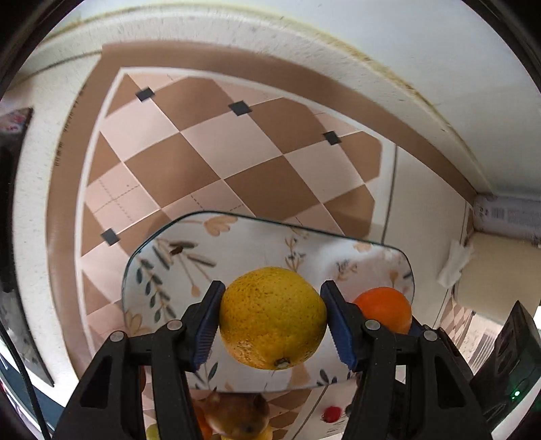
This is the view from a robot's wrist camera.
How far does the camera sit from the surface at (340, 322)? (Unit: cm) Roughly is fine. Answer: 8 centimetres
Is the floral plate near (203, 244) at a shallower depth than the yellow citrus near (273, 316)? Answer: no
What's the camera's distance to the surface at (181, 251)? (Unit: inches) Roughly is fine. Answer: 5 inches
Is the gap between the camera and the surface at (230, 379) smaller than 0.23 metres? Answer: yes
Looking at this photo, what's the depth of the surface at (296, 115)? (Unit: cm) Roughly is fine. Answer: 16 centimetres
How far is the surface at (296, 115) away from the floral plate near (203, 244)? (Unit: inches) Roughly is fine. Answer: 5 inches
